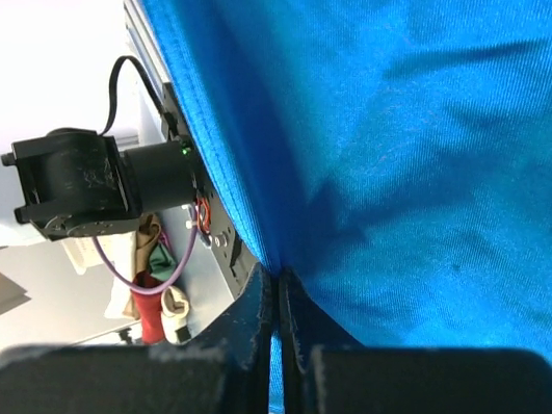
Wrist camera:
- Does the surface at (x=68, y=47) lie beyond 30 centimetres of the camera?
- yes
